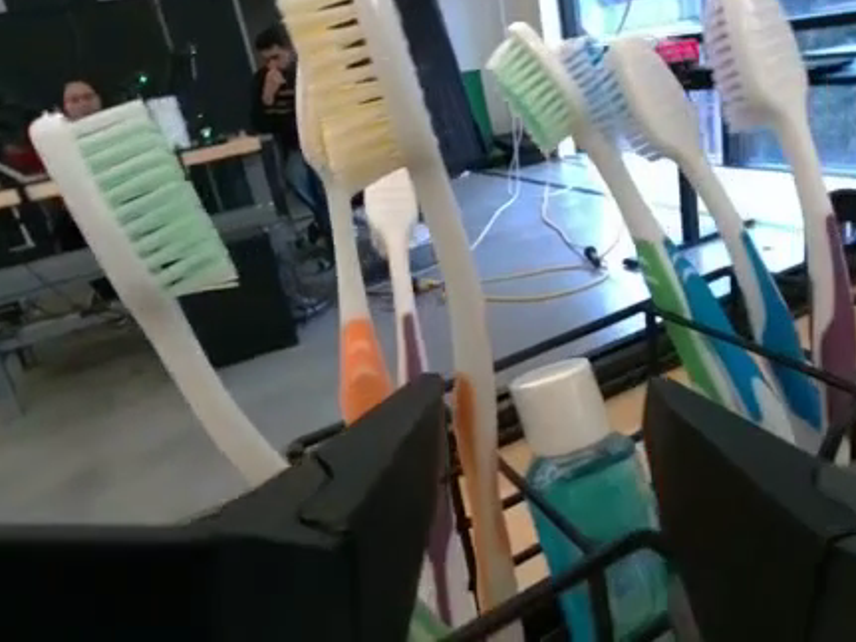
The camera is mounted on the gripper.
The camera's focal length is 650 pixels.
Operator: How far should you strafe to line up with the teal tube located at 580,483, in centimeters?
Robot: 1.4 to the right
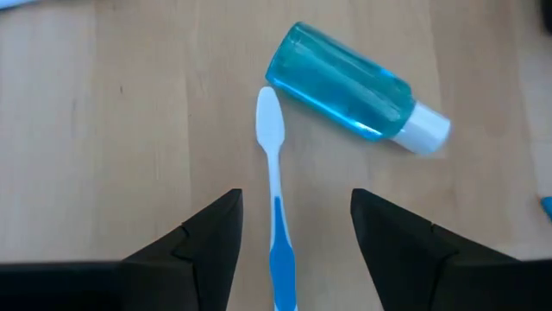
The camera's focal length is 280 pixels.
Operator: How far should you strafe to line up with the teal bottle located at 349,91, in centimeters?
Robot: 2.5 to the right
